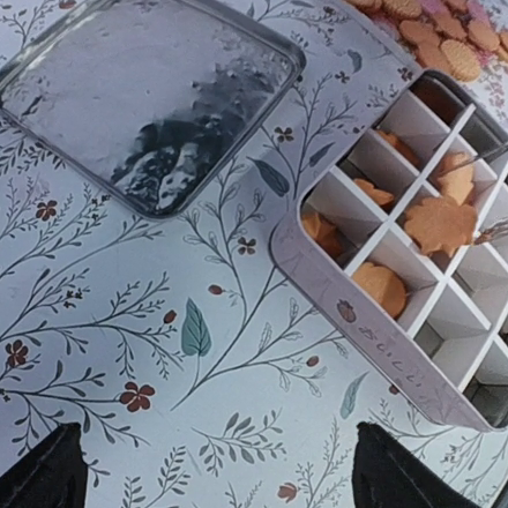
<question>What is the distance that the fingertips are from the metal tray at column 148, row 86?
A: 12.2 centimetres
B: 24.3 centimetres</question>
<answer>B</answer>
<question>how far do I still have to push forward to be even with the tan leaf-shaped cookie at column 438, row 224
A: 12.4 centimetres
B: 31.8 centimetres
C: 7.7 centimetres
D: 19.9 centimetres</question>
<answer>A</answer>
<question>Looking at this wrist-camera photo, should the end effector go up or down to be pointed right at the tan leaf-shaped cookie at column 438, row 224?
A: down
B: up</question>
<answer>B</answer>
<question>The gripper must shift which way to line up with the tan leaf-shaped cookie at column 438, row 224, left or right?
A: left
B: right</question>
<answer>B</answer>
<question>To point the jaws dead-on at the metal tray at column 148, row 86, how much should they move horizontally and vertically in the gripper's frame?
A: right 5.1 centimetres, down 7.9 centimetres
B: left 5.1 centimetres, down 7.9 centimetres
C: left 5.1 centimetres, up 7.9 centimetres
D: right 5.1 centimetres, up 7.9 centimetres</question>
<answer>C</answer>
